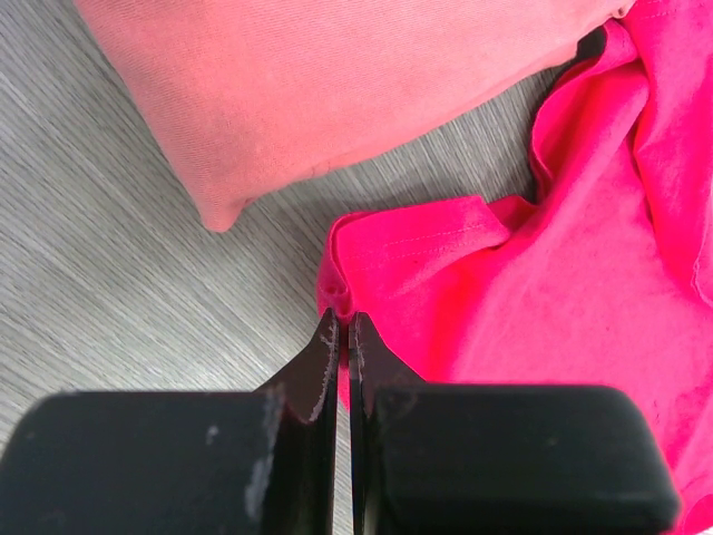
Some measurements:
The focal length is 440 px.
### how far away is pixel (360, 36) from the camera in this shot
141 mm

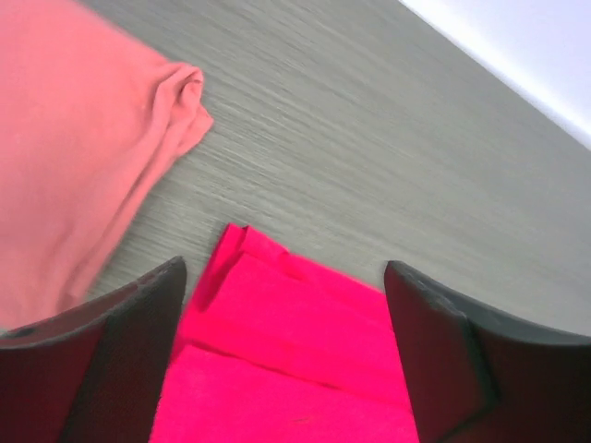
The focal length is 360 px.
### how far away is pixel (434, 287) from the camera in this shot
110 mm

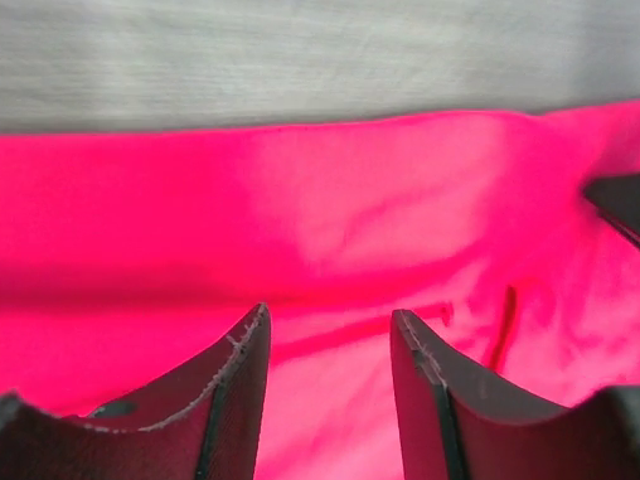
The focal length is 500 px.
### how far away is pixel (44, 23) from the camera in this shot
160 mm

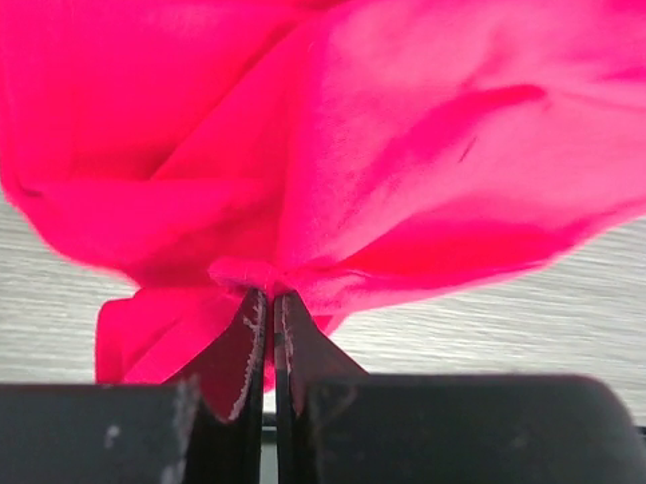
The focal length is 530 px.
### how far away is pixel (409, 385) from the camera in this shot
35 mm

